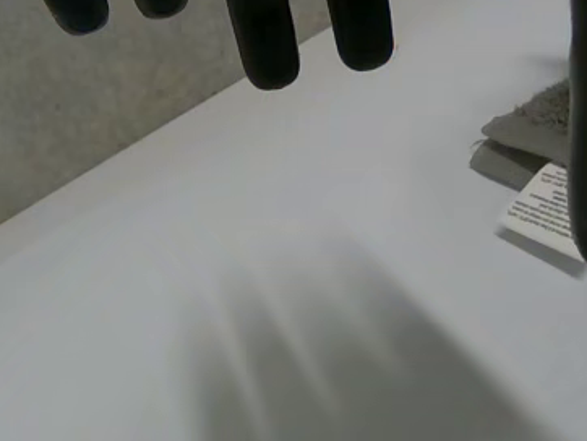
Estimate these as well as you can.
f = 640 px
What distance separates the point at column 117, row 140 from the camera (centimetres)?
65.5 centimetres from the camera.
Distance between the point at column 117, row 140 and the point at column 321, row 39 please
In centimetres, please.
Somewhere around 23.0 centimetres.
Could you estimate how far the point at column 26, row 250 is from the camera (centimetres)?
It's about 55.3 centimetres away.
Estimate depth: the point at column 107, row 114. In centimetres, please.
The depth is 64.5 centimetres.
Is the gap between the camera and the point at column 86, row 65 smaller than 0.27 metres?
nope
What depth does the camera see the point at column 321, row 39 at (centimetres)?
Its depth is about 64.6 centimetres.
